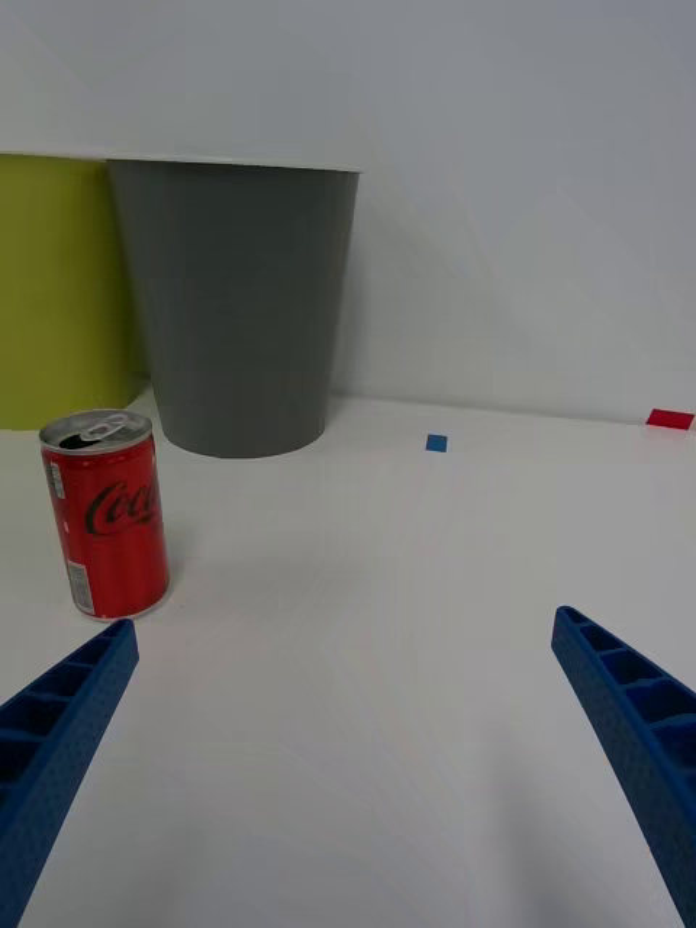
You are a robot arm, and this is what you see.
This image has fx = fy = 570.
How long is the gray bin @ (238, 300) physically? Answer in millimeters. 225 mm
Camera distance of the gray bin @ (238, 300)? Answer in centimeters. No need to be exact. 42 cm
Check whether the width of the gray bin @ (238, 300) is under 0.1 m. no
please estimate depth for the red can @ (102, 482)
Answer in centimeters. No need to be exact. 26 cm
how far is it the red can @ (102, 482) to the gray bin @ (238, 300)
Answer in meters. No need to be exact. 0.21 m
